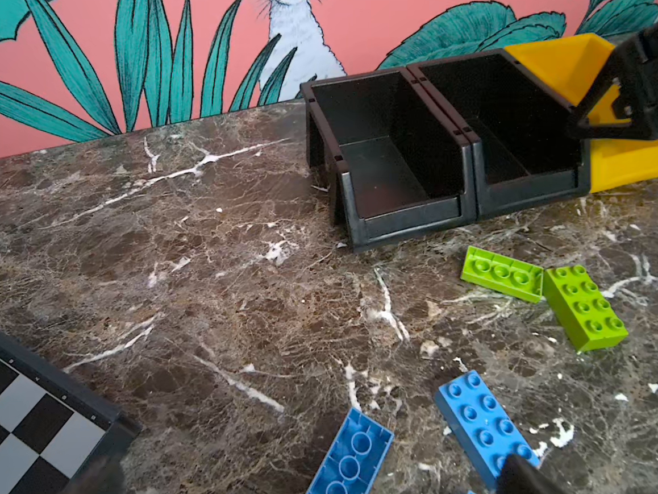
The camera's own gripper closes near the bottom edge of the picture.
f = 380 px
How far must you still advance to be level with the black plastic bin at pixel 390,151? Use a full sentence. Ignoring sideways offset, the black plastic bin at pixel 390,151 is ahead of the fingertips along the tool axis by 39.4 centimetres.
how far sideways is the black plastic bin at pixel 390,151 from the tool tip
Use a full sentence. I need to move sideways to line up with the black plastic bin at pixel 390,151, and the move is 10.6 centimetres right.
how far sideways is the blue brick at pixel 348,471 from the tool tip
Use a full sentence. The lateral move that lines the hand up with the blue brick at pixel 348,471 is 3.0 centimetres right.
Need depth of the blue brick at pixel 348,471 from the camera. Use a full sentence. The camera's distance to the blue brick at pixel 348,471 comes out to 24.6 centimetres.
